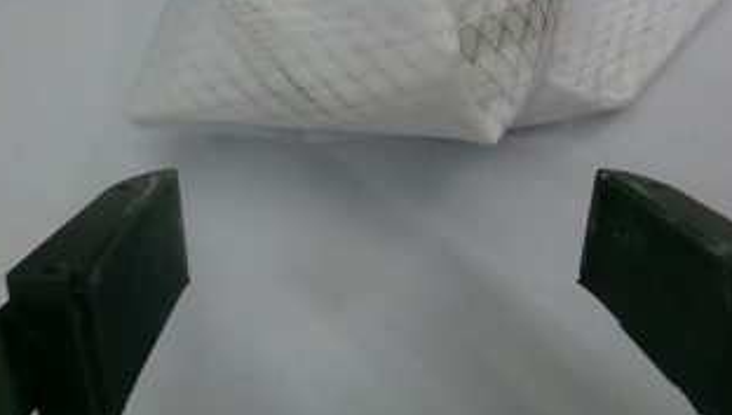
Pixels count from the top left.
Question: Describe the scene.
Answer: A white, folded piece of fabric with an openwork diamond pattern lies on a pale, smooth surface at the top of the view. Two dark gripper fingers reach in from the left and right edges, with nothing held between them. The surface between them is empty, with soft shadows across it.

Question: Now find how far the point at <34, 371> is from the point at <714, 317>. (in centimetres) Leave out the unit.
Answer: 9.1

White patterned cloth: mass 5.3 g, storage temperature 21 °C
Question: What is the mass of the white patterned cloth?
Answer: 5.3 g

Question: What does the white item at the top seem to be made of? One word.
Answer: Fabric

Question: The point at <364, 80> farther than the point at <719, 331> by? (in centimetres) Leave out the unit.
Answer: 5.1

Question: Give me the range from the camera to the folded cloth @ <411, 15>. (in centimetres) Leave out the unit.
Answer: 11.5

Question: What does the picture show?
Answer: An open, dark two-fingered gripper over a pale surface, with a folded white patterned cloth in front of it.

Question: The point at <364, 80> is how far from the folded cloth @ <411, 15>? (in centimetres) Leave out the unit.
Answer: 1.8

